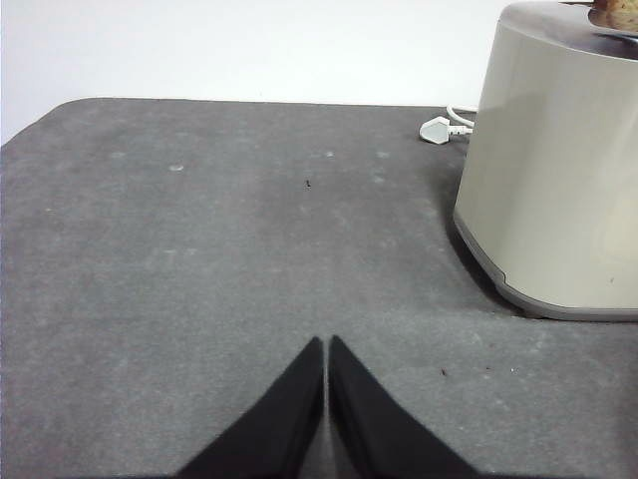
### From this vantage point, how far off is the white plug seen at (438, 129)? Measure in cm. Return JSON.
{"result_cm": 59.2}

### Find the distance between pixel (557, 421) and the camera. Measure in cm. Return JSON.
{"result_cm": 24.8}

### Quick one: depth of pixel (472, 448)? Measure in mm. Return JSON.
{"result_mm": 232}

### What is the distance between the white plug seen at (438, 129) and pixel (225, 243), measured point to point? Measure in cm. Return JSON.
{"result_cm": 34.7}

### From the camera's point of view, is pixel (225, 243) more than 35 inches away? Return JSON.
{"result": false}

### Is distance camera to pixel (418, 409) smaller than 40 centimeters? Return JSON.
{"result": true}

